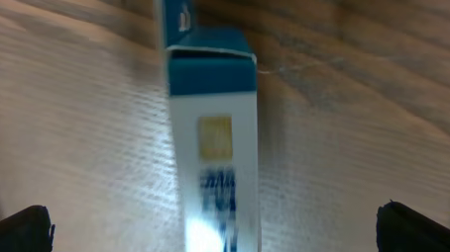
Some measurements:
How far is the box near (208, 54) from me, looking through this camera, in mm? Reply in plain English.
About 69 mm.
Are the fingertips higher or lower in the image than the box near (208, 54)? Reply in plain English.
The fingertips are lower in the image.
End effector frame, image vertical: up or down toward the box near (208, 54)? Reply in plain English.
Move the hand up.
